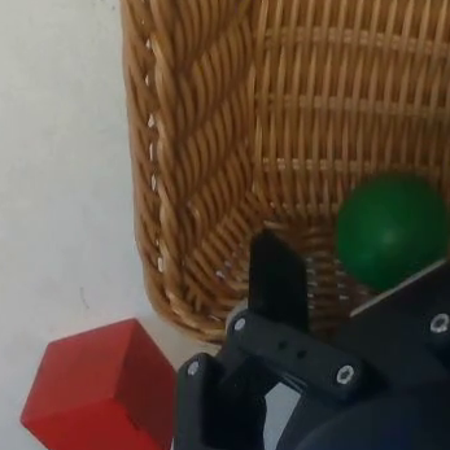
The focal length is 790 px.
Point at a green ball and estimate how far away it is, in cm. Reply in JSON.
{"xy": [393, 219], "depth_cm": 27.6}
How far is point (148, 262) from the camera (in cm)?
27.2
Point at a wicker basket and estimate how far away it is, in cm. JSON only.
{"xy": [292, 74], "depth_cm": 28.0}
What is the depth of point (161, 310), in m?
0.287
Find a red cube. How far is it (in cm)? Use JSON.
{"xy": [99, 403], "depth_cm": 34.2}
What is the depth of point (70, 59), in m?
0.294
